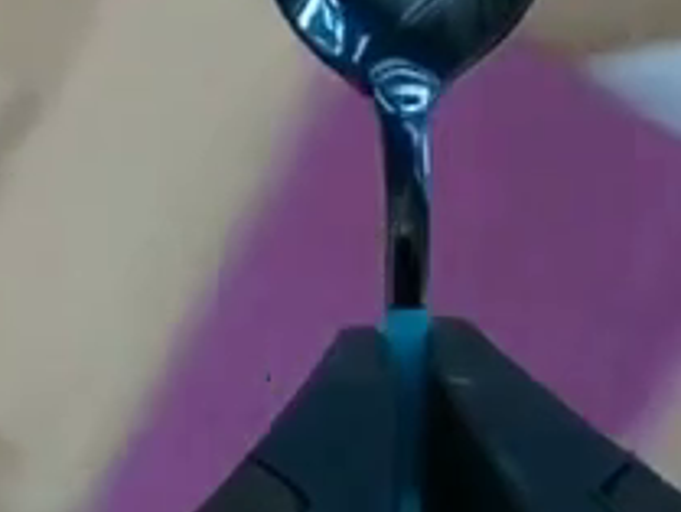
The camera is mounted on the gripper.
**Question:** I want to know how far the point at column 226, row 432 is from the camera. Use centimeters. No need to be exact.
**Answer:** 30 cm.

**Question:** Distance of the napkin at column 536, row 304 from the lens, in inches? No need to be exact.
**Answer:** 11 in.

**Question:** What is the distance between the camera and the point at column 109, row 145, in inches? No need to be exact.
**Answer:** 12 in.

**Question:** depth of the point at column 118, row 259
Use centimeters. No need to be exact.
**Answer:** 31 cm.

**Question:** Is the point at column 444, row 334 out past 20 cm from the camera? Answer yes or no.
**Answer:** No.

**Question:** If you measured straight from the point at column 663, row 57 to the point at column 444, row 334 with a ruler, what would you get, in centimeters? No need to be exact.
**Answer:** 19 cm.

